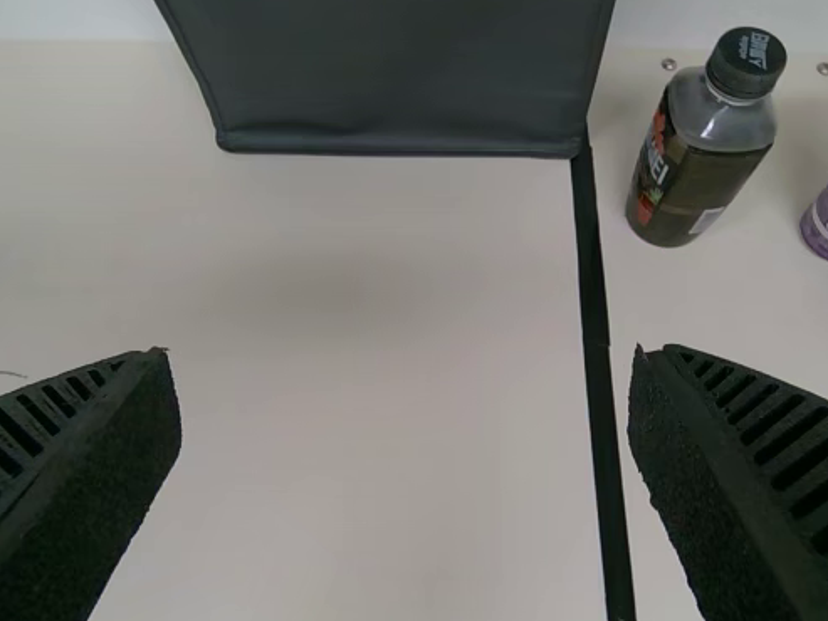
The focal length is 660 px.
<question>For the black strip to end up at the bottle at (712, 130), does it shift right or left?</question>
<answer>right</answer>
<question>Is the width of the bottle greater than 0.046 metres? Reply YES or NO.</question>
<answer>YES.</answer>
